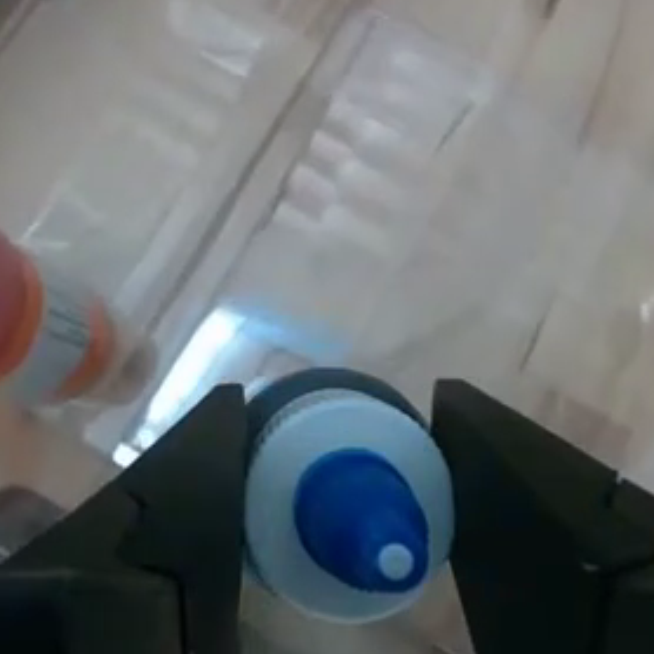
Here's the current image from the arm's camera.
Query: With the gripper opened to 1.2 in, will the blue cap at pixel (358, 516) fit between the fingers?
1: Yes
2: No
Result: 1
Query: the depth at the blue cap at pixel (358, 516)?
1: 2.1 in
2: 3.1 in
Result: 2
